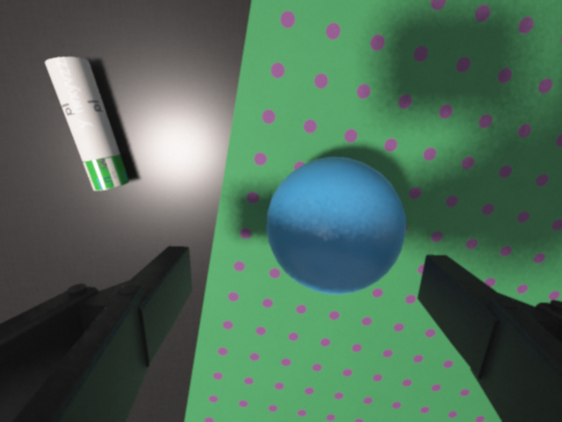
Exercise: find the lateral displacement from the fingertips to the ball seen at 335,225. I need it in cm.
1.0 right

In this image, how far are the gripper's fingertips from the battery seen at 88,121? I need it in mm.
132

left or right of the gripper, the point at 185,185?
left

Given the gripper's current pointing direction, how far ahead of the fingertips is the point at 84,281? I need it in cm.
5.6

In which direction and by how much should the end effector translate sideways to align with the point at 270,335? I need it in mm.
20 left

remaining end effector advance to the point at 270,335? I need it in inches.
2.3

